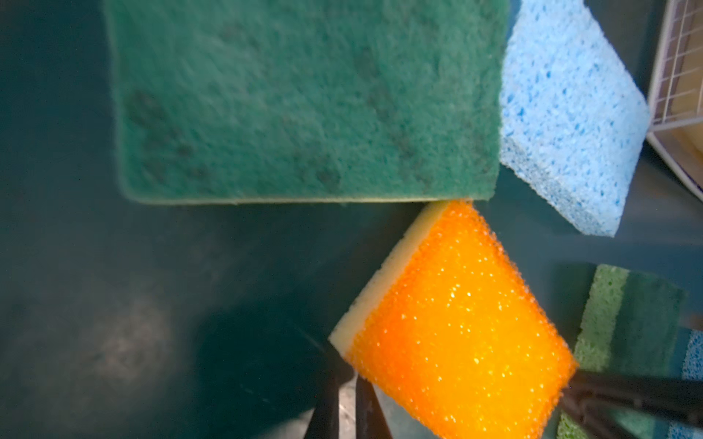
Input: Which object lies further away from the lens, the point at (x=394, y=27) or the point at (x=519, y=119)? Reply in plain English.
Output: I'd go with the point at (x=519, y=119).
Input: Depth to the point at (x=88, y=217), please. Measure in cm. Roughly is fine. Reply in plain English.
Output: The point at (x=88, y=217) sits about 6cm away.
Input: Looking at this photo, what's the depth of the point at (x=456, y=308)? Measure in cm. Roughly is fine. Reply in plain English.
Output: 9cm, roughly.
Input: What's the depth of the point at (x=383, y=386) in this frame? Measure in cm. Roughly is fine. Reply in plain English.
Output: About 8cm from the camera.
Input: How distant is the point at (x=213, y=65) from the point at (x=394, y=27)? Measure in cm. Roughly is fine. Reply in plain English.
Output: About 5cm.
